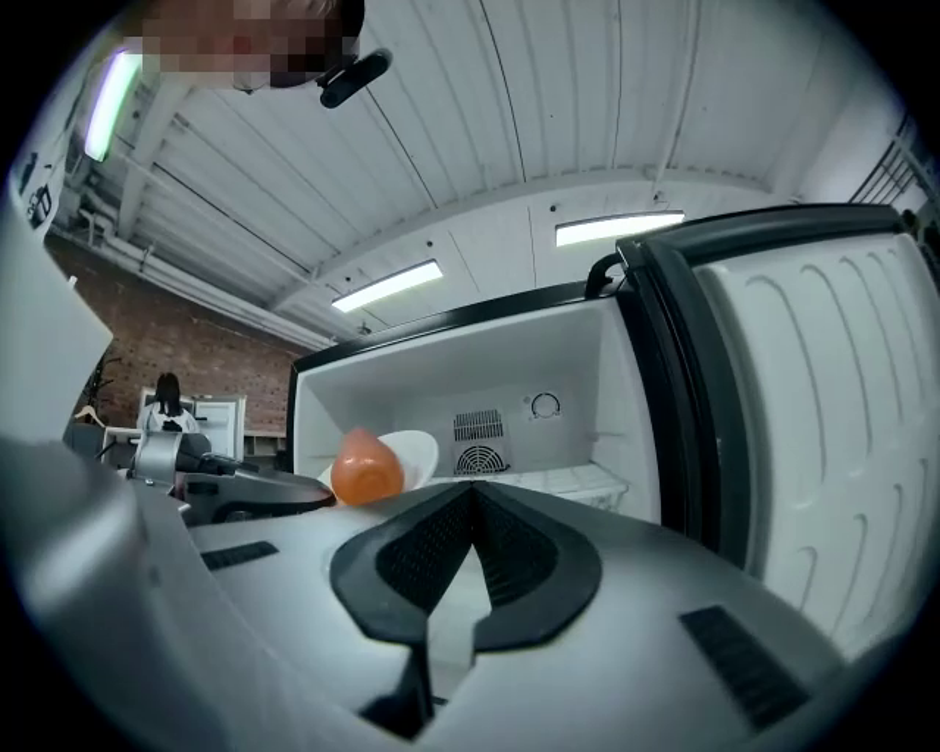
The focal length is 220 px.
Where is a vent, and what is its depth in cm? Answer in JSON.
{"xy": [478, 460], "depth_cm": 35.1}
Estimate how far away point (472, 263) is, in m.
2.216
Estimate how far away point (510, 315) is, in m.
0.183
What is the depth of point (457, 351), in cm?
22.3
